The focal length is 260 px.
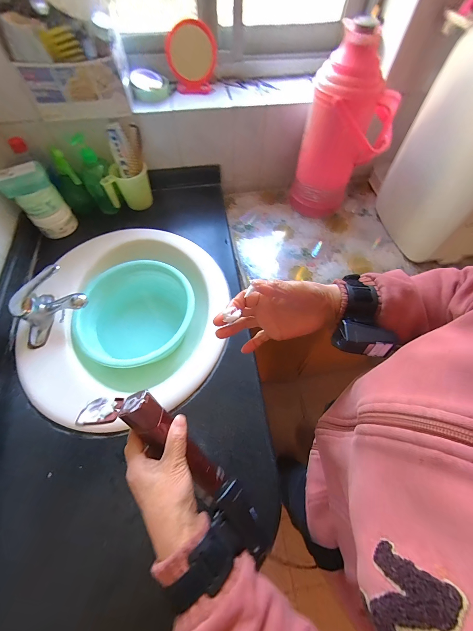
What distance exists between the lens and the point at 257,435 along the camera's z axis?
46.6 cm

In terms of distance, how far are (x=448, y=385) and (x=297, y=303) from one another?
0.168m

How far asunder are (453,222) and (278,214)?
0.535 meters

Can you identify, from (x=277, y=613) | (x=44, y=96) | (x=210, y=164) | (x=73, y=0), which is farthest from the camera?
(x=210, y=164)

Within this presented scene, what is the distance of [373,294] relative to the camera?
312 mm

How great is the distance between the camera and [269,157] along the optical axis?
2.345 feet

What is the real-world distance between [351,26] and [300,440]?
129.9cm

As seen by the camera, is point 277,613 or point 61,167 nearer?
point 277,613

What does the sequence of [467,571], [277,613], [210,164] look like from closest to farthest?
[467,571]
[277,613]
[210,164]

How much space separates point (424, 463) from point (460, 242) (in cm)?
67.6

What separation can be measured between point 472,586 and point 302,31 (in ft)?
3.555

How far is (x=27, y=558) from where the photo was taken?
1.253ft

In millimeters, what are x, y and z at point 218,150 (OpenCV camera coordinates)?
(-49, -443, 697)

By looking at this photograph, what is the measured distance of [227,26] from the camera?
23.79 inches

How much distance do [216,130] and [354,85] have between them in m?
0.321

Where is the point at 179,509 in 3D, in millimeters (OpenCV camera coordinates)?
(-56, 191, 256)

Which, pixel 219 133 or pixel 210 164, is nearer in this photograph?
pixel 219 133

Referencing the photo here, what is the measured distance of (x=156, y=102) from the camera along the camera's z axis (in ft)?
2.047

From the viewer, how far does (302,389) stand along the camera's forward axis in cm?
119.5

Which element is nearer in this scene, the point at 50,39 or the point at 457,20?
the point at 50,39

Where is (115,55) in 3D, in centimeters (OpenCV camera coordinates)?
(-24.7, -52.8, 52.7)

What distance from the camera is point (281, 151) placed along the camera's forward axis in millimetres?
698

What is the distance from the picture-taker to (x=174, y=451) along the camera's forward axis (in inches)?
11.24
